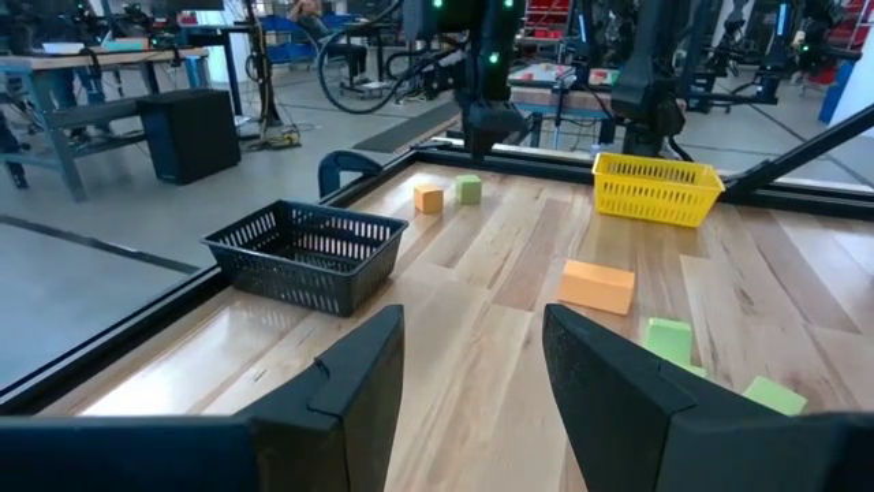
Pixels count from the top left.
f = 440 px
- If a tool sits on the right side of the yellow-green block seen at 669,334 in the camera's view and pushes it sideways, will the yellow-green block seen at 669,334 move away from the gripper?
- no
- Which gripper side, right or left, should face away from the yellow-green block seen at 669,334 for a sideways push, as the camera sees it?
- left
